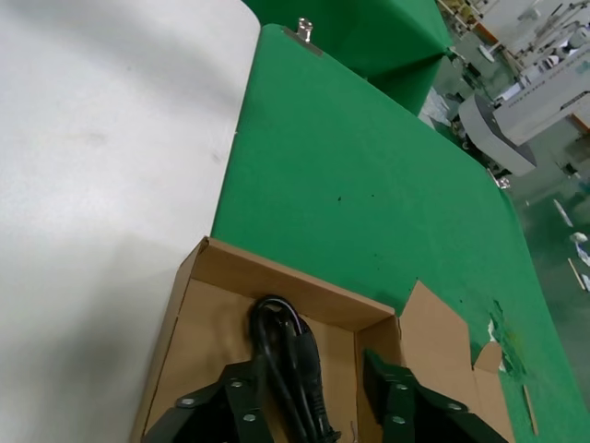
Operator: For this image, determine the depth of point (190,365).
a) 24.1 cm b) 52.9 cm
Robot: a
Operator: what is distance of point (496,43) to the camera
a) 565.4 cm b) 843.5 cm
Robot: a
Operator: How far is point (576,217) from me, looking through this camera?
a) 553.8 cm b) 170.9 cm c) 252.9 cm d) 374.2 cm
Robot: d
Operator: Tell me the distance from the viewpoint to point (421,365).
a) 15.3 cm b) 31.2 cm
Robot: b
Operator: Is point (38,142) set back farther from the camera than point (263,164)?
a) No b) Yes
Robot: a
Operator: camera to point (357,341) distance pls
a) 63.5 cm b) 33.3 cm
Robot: b
